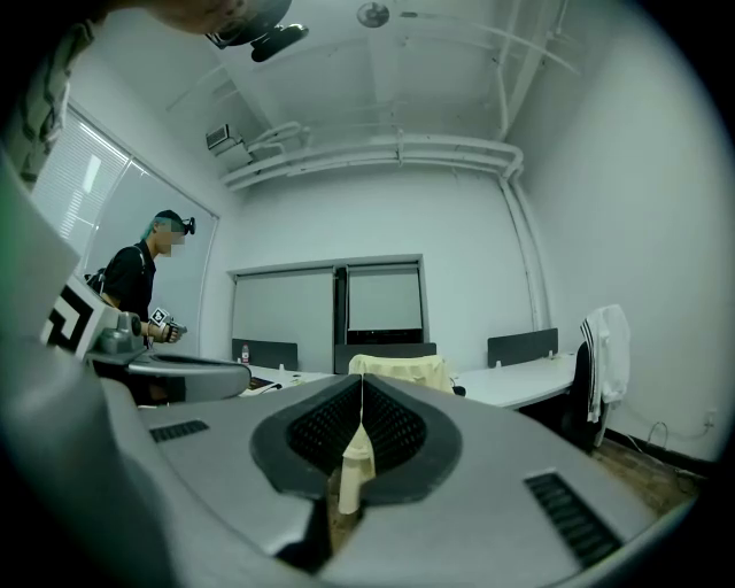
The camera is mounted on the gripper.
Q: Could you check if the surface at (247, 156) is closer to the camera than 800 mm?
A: no
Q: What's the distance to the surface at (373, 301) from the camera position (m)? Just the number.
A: 1.629
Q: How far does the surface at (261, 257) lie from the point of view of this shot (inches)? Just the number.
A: 66.6
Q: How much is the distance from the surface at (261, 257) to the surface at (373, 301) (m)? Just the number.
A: 1.284
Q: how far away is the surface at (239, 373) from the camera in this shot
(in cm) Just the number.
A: 12.3
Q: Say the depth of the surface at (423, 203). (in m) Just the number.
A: 1.582
